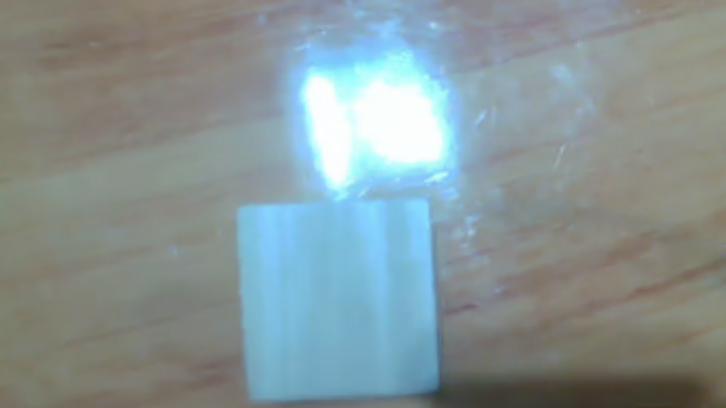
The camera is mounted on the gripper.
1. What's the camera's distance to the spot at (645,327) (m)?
Approx. 0.335 meters.
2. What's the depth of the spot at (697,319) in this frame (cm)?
Approx. 33.4 centimeters.
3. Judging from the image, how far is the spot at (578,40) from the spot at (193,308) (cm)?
Approx. 16.9 centimeters.
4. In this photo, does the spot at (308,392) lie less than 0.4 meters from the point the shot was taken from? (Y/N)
Y.
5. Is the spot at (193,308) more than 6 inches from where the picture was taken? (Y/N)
Y.
